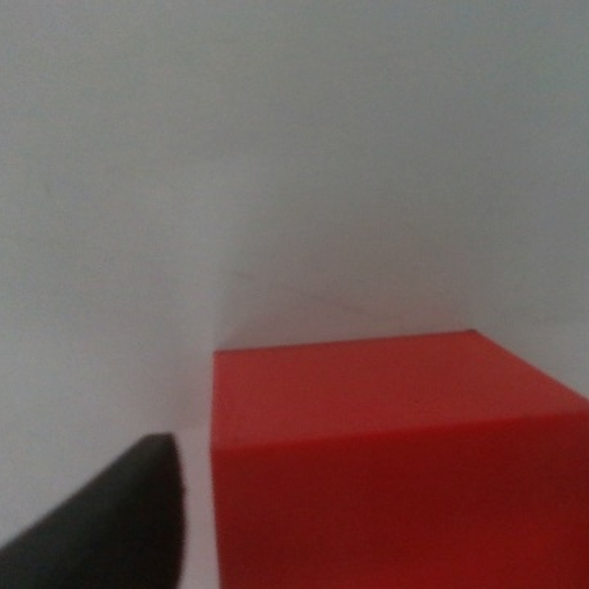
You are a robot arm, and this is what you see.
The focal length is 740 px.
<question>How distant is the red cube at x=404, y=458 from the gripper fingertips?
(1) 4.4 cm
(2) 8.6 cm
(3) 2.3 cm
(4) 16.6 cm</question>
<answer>(3)</answer>
